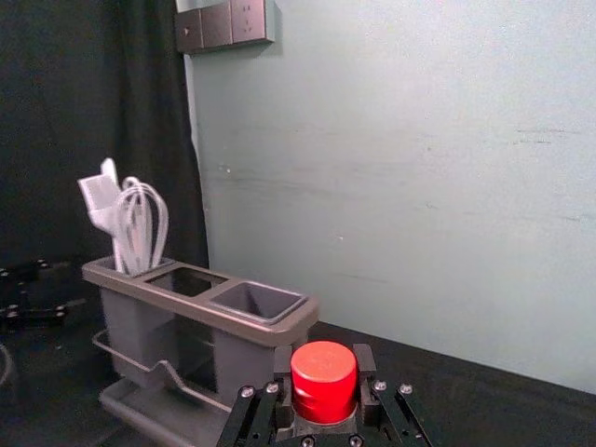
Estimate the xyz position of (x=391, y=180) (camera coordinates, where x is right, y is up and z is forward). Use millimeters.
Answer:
(197, 93, 767)

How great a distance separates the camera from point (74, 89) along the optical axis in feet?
2.61

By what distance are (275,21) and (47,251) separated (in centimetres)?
72.6

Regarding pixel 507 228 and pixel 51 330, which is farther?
pixel 507 228

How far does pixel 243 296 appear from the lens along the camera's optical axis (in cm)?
31.3

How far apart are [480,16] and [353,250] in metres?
0.51

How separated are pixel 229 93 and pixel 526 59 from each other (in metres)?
0.63

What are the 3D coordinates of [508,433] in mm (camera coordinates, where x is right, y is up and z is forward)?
(210, -207, 360)

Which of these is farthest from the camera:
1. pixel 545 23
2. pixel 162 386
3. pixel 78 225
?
pixel 78 225

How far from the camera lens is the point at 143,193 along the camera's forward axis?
32.7 centimetres

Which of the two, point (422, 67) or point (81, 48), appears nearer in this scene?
point (422, 67)

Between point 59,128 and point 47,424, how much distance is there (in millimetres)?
644

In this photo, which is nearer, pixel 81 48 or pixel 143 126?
pixel 81 48

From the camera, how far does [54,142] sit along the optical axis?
0.79 meters

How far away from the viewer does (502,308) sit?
721mm

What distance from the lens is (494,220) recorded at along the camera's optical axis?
2.269 feet

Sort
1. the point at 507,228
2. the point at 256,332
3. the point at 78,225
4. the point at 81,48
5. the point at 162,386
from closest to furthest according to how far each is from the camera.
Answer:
the point at 256,332, the point at 162,386, the point at 507,228, the point at 81,48, the point at 78,225

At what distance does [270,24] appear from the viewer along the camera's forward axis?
2.587ft

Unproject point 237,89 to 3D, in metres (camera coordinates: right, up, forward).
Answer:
(-0.144, 0.328, 0.891)

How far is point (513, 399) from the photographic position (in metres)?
0.40

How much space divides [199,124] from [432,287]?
2.316ft

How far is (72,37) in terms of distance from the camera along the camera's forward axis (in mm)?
771

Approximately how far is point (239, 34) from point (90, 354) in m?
0.69
